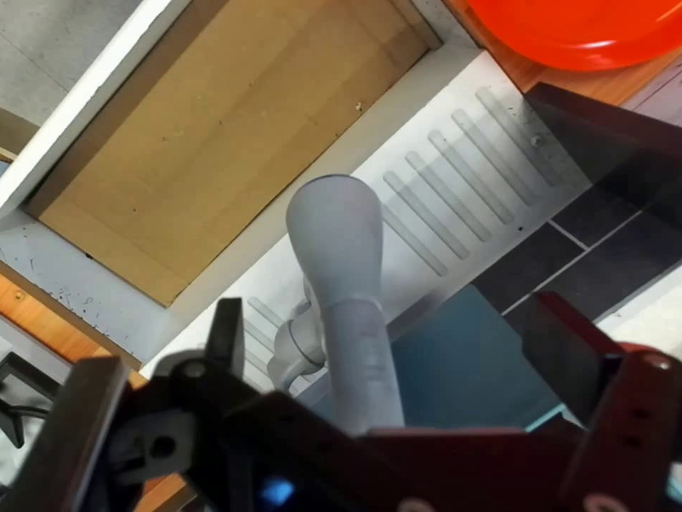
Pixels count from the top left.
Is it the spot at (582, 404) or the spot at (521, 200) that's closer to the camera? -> spot at (582, 404)
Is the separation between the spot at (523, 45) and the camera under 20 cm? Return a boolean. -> False
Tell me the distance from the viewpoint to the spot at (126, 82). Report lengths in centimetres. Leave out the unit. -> 37
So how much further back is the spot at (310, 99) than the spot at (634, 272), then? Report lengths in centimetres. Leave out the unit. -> 13
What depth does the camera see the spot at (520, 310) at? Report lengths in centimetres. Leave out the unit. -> 31
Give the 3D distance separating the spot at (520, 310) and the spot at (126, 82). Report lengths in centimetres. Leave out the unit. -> 31
